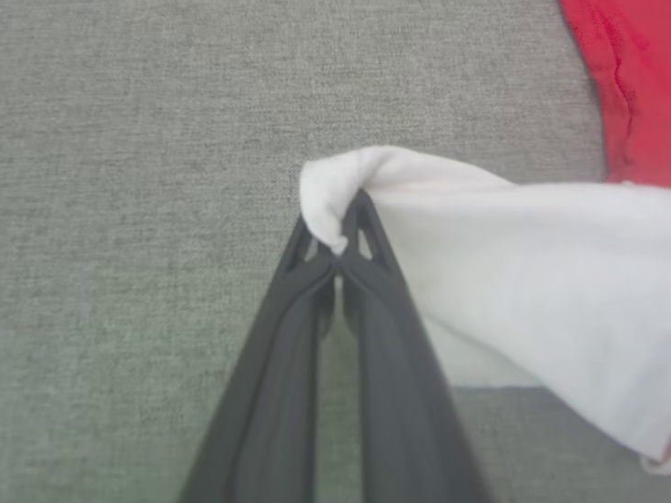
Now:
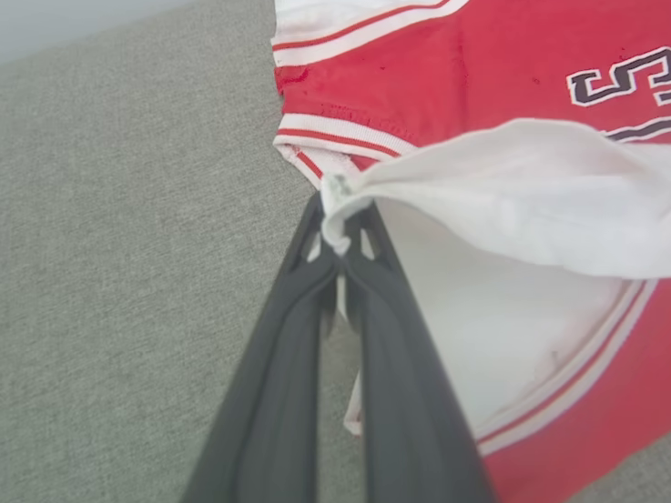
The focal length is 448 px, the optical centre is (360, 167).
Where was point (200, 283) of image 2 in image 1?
out of view
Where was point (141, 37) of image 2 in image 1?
out of view
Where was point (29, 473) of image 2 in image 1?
[52, 60]
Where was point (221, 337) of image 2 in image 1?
[291, 9]
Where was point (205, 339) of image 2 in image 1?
[274, 6]
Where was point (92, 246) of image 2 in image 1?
out of view
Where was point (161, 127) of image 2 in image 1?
out of view
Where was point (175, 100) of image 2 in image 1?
out of view
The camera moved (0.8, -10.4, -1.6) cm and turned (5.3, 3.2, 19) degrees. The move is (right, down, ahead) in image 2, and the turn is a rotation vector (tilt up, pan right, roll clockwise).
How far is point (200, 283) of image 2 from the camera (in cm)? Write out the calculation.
Same point in image 1: out of view, so can't triangulate
Depth ≈ 20.4 cm
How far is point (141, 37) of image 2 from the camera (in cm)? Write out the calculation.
Same point in image 1: out of view, so can't triangulate
Depth ≈ 33.7 cm
